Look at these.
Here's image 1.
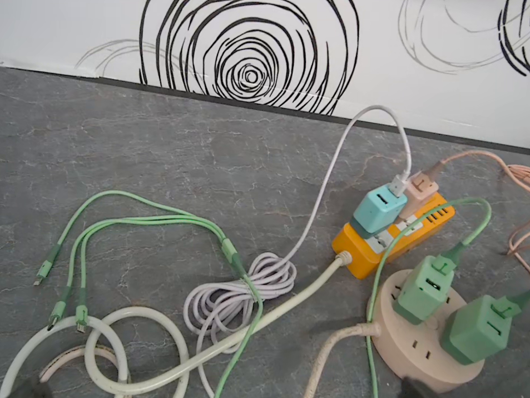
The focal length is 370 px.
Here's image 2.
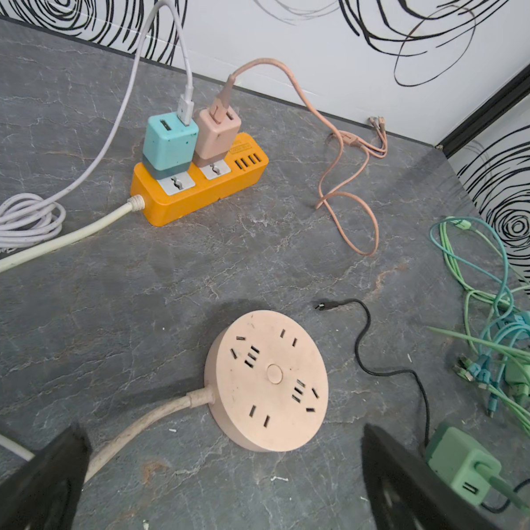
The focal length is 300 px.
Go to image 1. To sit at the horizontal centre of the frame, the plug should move left.
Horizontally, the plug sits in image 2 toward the left.
